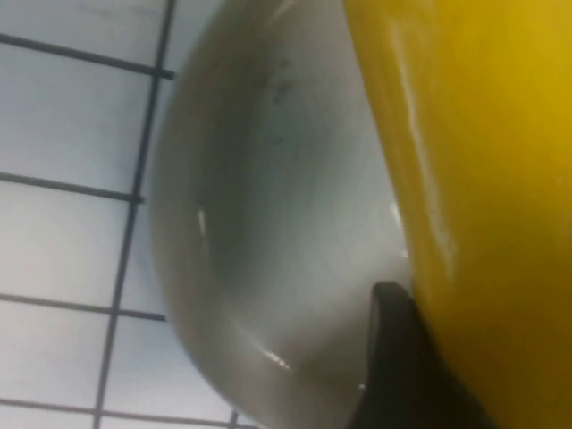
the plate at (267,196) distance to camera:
17 cm
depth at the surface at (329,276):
18 cm
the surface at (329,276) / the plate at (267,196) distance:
4 cm
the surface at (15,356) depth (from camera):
18 cm
